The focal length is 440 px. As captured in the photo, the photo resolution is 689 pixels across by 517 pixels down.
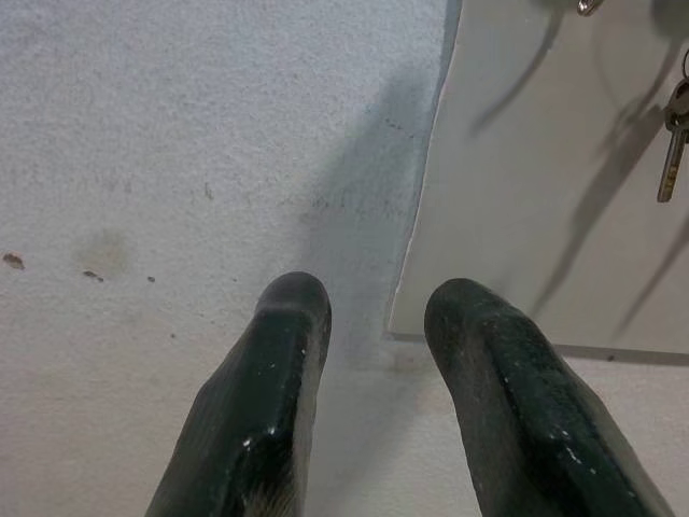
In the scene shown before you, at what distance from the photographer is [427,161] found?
19.2 cm

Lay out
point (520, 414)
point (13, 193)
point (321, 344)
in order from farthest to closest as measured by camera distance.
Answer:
1. point (13, 193)
2. point (321, 344)
3. point (520, 414)

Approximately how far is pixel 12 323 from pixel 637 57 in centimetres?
30.5

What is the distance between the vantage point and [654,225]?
0.22 metres

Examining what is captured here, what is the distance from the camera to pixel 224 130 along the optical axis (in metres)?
0.18

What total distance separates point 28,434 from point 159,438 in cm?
6.9

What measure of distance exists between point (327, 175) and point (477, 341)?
0.432 feet

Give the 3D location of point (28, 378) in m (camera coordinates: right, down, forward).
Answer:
(-0.167, 0.063, 0.225)

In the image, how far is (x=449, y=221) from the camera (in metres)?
0.21

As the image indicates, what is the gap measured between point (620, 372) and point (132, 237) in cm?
27.6

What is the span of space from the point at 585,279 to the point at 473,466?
0.18 metres

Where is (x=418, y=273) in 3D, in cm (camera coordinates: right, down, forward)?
(3.3, 0.8, 21.7)

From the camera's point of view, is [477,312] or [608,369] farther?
[608,369]

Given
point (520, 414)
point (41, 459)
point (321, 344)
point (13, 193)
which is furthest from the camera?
point (41, 459)

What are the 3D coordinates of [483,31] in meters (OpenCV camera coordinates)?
(0.052, -0.088, 0.170)

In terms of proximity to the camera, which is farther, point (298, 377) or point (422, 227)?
point (422, 227)

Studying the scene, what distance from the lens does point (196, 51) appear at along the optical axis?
0.17 meters

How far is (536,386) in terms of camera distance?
6.3 centimetres

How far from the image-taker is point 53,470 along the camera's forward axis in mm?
250

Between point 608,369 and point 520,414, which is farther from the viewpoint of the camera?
point 608,369

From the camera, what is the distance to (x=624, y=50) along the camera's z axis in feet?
0.58

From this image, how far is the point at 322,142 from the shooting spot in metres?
0.19

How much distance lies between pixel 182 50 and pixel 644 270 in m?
0.24
